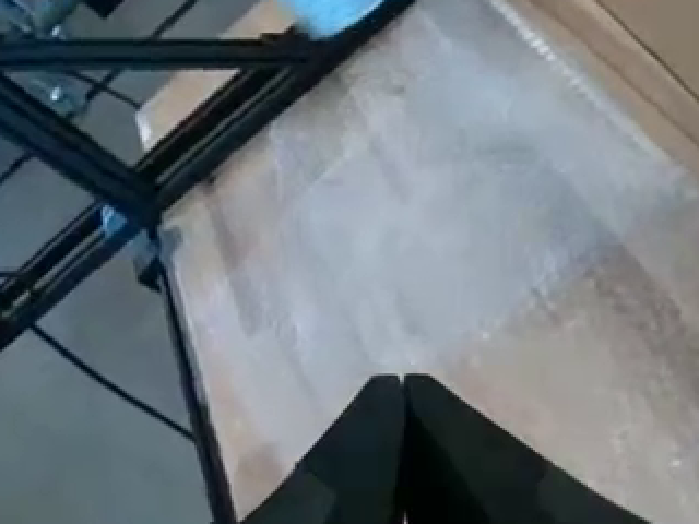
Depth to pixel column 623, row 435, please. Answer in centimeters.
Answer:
roughly 37.9 centimeters
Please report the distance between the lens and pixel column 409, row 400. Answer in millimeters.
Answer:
roughly 93 millimeters
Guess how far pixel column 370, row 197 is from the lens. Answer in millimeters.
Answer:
roughly 571 millimeters
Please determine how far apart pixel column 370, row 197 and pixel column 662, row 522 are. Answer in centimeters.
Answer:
roughly 31.9 centimeters
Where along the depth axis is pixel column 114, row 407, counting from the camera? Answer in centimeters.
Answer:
roughly 187.4 centimeters
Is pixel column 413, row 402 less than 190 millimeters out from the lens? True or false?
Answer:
true
